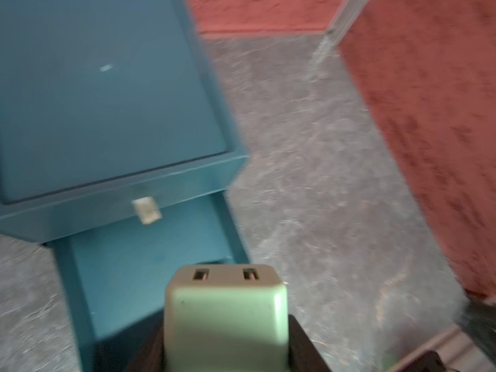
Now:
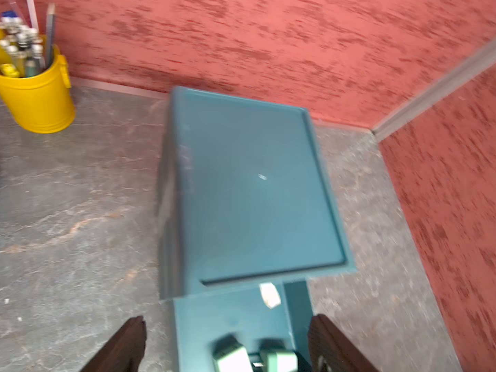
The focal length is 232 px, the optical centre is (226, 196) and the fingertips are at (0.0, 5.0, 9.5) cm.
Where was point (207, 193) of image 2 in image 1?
[13, 97]
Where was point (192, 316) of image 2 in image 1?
[97, 262]
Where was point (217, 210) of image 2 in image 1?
[30, 114]
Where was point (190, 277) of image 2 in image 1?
out of view
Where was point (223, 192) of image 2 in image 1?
[38, 92]
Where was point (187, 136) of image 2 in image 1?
out of view
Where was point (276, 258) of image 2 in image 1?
[126, 159]
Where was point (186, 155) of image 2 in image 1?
out of view
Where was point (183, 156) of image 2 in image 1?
out of view
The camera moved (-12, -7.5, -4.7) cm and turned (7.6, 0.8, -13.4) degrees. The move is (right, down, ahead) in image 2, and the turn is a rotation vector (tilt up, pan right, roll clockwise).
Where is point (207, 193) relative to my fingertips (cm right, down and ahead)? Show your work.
Match in image 1: (13, 97)
Lens distortion: small
With the camera's turn undone = (13, 97) rotated by (-7.6, -0.8, 13.4) degrees = (44, 87)
Disparity in x = 44 - 207 = -163 px
Pixels from centre = 44 - 226 = -182 px
Depth = (focal length × move right - pixels from centre × move ahead) / disparity = (232 × (-12) - (-182) × (-4.7)) / (-163) = (-2784 - 855.4) / (-163) = -3639.4 / (-163) = 22.3 cm
Right of the camera = (x - centre x) × depth / focal length = (207 - 226) × 22.3 / 232 = -1.8 cm
Down from the camera = (y - centre y) × depth / focal length = (193 - 196) × 22.3 / 232 = -0.3 cm
Offset = (right, down, depth) - fingertips = (-1.8, -0.3, 22.3) - (0.0, 5.0, 9.5) = (-1.8, -5.3, 12.8) cm
Between the fingers? no
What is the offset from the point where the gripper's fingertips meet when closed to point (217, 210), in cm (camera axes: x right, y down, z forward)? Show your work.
Match in image 1: (30, 114)
Lens distortion: small
With the camera's turn undone = (30, 114) rotated by (-7.6, -0.8, 13.4) degrees = (54, 105)
Disparity in x = 54 - 217 = -163 px
Pixels from centre = 54 - 226 = -172 px
Depth = (focal length × move right - pixels from centre × move ahead) / disparity = (232 × (-12) - (-172) × (-4.7)) / (-163) = (-2784 - 808.4) / (-163) = -3592.4 / (-163) = 22.0 cm
Right of the camera = (x - centre x) × depth / focal length = (217 - 226) × 22.0 / 232 = -0.9 cm
Down from the camera = (y - centre y) × depth / focal length = (210 - 196) × 22.0 / 232 = 1.3 cm
Offset = (right, down, depth) - fingertips = (-0.9, 1.3, 22.0) - (0.0, 5.0, 9.5) = (-0.9, -3.7, 12.5) cm
Between the fingers? no
